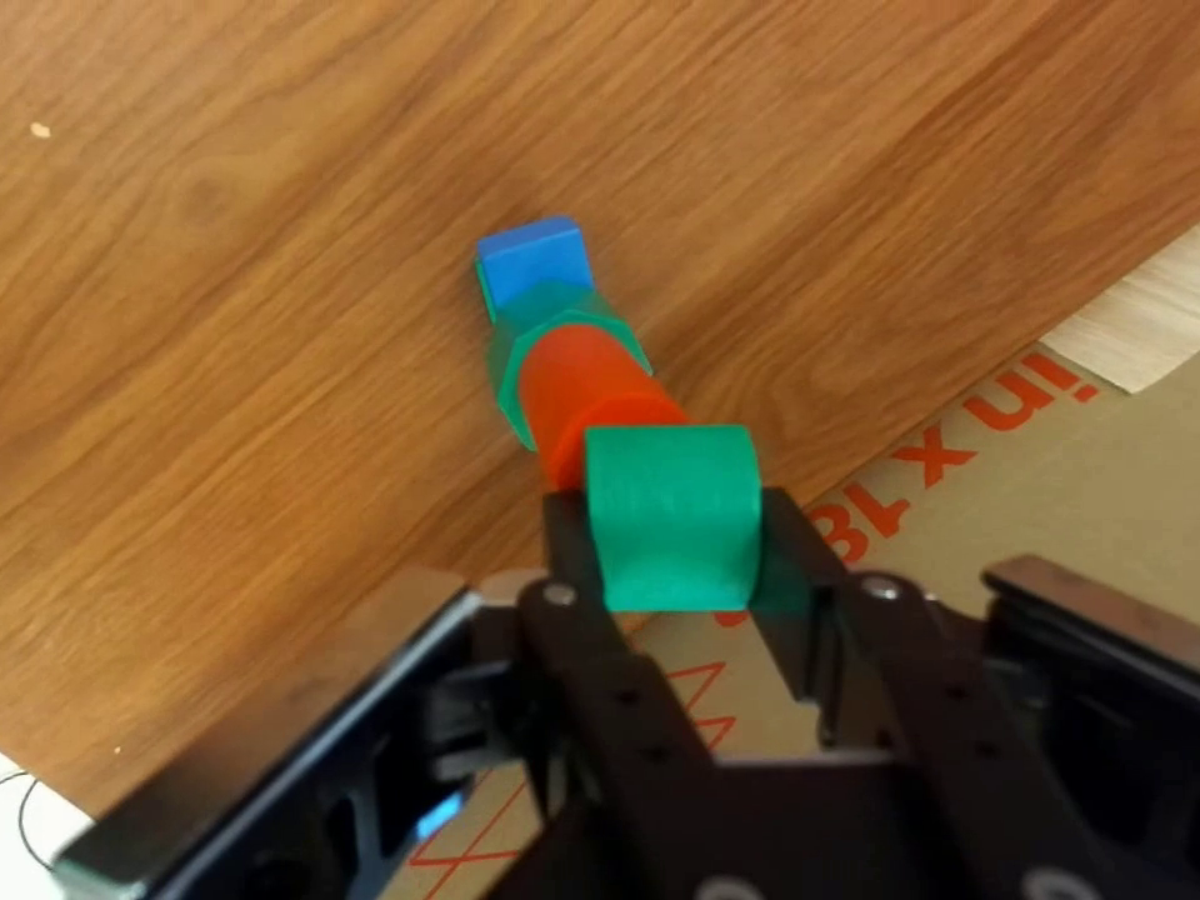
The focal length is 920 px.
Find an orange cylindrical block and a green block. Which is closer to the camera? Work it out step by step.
Orange cylindrical block: at (586, 389), depth ≈ 19.3 cm
Green block: at (669, 476), depth ≈ 15.8 cm
Compare the depths: 15.8 < 19.3
Answer: green block
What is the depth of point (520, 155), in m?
0.29
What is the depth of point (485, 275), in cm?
26.4
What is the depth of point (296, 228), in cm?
29.3
